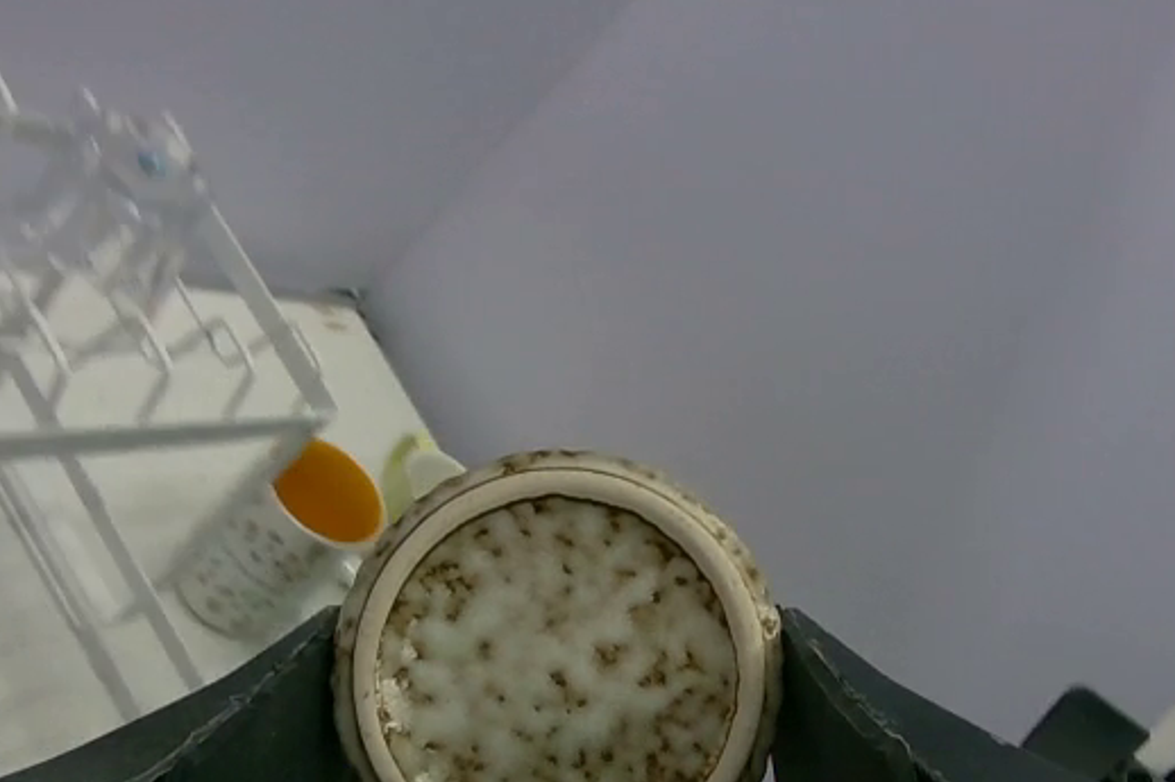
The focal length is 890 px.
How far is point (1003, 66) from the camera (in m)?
0.678
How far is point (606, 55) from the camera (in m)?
0.826
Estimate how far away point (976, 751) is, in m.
0.087
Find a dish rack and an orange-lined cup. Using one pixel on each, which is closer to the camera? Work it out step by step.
Dish rack: pixel (134, 366), depth ≈ 65.6 cm
Orange-lined cup: pixel (323, 513), depth ≈ 58.9 cm
Depths: 58.9 < 65.6
Answer: orange-lined cup
